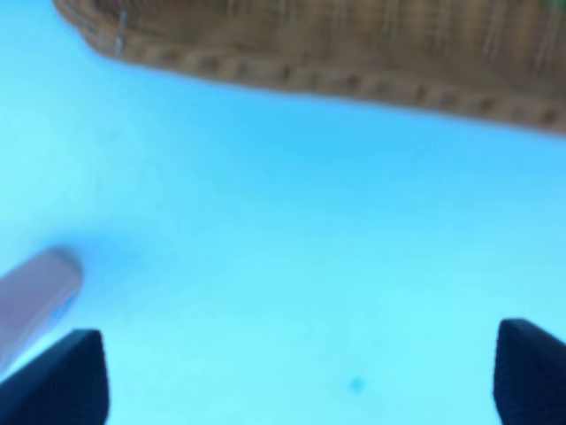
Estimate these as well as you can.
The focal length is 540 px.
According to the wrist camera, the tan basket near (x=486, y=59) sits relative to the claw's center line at 43 mm up.
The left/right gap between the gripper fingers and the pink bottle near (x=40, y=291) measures 114 mm left.
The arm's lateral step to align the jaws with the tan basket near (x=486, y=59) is 95 mm right.
